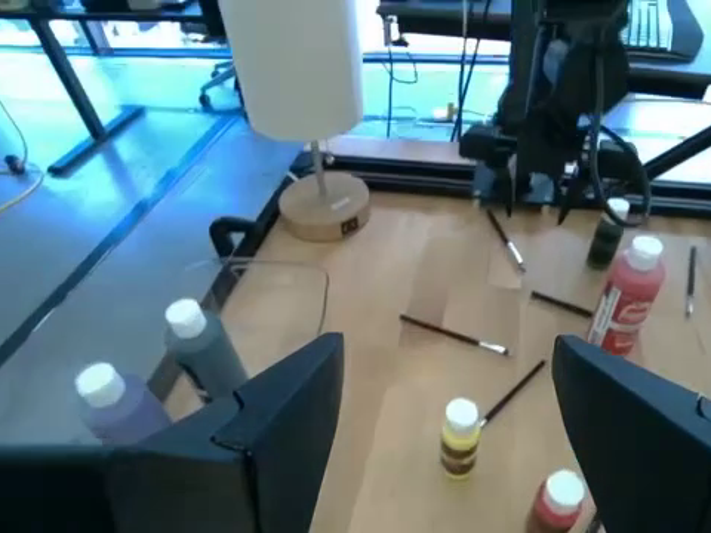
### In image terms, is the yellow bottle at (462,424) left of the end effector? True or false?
false

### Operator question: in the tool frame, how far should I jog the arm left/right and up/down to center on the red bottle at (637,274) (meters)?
To line the gripper up with the red bottle at (637,274) in its own frame, it should move 0.210m to the right and 0.101m down.

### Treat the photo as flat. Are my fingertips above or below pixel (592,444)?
In the photo, the fingertips are above pixel (592,444).

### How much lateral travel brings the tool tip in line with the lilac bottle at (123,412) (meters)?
Lining my fingers up with the lilac bottle at (123,412) takes a sideways move of 0.227m to the left.

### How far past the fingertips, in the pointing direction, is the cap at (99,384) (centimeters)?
Along the gripper's pointing direction, the cap at (99,384) lies ahead of the fingertips by 20.5cm.

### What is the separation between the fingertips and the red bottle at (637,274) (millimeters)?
Right now, the red bottle at (637,274) is 401mm from the gripper tips.

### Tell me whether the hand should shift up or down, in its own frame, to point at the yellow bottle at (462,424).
To aim directly at the yellow bottle at (462,424), the end effector must shift, in its own frame, down.

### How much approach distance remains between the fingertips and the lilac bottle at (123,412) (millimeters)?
The remaining forward travel before the fingers are even with the lilac bottle at (123,412) is 211mm.

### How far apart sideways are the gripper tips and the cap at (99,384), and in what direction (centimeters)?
Compared with the fingertips, the cap at (99,384) sits off to the side by 23.5cm to the left.

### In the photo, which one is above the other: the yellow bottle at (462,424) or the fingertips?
The fingertips appear above the yellow bottle at (462,424) in the photo.

